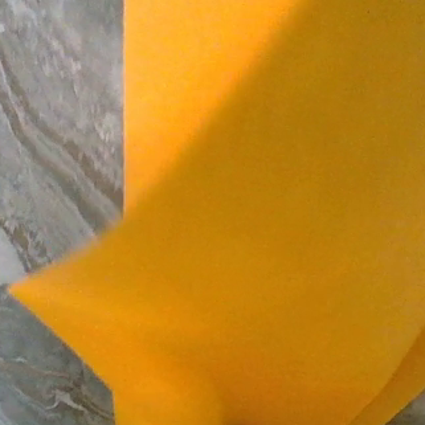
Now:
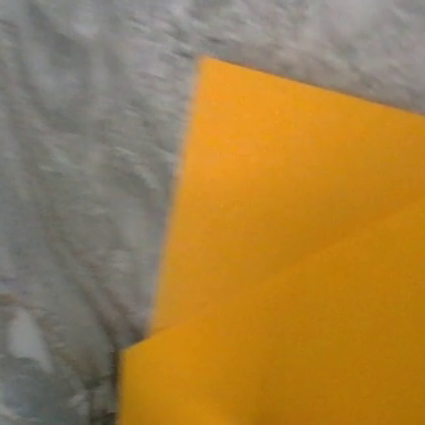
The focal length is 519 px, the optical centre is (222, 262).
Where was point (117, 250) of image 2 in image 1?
[102, 117]
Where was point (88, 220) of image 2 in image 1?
[60, 84]
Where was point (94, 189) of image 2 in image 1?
[65, 38]
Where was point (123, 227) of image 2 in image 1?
[108, 80]
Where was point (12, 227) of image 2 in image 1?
out of view
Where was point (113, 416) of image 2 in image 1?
hidden
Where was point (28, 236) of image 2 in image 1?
out of view
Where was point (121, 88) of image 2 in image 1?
out of view
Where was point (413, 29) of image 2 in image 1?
out of view
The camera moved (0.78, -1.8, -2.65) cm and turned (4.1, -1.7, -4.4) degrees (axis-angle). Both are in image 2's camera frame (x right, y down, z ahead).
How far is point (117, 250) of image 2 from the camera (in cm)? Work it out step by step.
Same point in image 1: (102, 117)
Lens distortion: small
Without the rotation = (102, 117) rotated by (-4.1, 1.7, 4.4) degrees = (130, 149)
Shift in y = 149 − 250 = -101 px
Pixels from centre = 149 − 262 = -113 px
Depth = (focal length × move down − pixels from centre × move ahead) / shift = (519 × (-1.8) − (-113) × (-2.65)) / (-101) = (-934.2 − 299.45) / (-101) = -1233.65 / (-101) = 12.2 cm
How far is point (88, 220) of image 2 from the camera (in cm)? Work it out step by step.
Same point in image 1: (60, 84)
Lens distortion: small
Without the rotation = (60, 84) rotated by (-4.1, 1.7, 4.4) degrees = (92, 115)
Shift in y = 115 − 220 = -105 px
Pixels from centre = 115 − 262 = -147 px
Depth = (focal length × move down − pixels from centre × move ahead) / shift = (519 × (-1.8) − (-147) × (-2.65)) / (-105) = (-934.2 − 389.55) / (-105) = -1323.75 / (-105) = 12.6 cm
